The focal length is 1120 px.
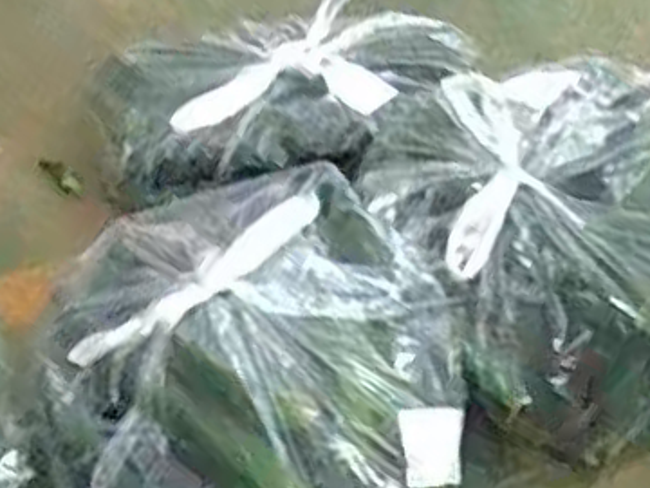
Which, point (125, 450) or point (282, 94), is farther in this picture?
point (282, 94)

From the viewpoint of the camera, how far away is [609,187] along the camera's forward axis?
0.84m

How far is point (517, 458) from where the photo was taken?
2.687 ft

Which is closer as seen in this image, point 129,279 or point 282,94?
point 129,279

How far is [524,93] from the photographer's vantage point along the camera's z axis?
935 mm

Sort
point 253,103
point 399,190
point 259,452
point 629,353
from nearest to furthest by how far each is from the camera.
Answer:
point 259,452 → point 629,353 → point 399,190 → point 253,103

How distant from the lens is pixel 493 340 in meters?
0.81

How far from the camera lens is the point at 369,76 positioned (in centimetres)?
108.2

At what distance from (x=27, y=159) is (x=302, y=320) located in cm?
50.7

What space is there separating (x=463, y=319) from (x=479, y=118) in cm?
18.2

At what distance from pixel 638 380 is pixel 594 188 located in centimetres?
14.6

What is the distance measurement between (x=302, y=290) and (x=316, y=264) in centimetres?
2.5

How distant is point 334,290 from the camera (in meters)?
0.81

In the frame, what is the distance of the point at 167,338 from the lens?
774 mm

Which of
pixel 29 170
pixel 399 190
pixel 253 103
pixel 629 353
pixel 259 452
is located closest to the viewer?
pixel 259 452

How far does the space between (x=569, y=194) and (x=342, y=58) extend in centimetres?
33.5

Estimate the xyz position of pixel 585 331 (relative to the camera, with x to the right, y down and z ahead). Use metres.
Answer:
(0.186, 0.063, 0.799)

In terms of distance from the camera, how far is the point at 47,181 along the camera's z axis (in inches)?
46.13

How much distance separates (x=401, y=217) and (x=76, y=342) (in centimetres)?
26.0

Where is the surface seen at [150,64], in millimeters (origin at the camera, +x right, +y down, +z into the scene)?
(-166, -172, 1073)

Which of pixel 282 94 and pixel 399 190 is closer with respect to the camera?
pixel 399 190

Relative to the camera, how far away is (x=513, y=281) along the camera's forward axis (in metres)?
0.82

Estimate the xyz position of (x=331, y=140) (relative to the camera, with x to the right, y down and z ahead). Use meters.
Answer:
(0.006, -0.095, 1.030)
